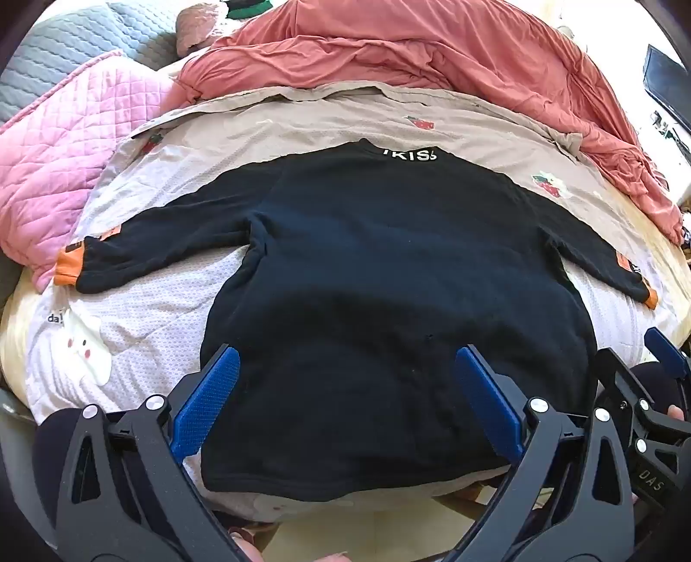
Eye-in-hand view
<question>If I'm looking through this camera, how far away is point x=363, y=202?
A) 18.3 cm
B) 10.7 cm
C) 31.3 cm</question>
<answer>C</answer>
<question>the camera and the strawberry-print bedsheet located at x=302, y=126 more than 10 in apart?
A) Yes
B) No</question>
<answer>A</answer>
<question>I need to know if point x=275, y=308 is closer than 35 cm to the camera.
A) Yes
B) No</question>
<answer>A</answer>
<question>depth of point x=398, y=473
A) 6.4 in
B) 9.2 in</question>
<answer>A</answer>
